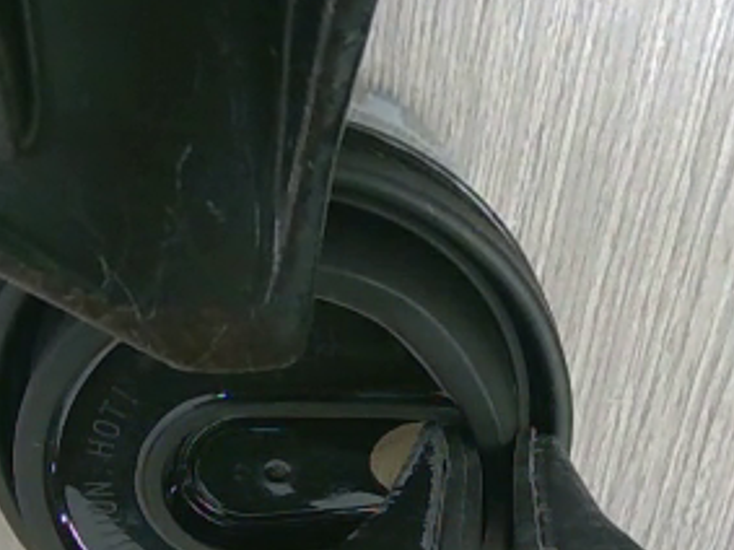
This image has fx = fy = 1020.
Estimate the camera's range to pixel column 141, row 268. ~9.7 centimeters
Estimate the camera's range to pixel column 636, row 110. ~23.8 centimeters
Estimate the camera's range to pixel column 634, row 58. ~23.4 centimeters
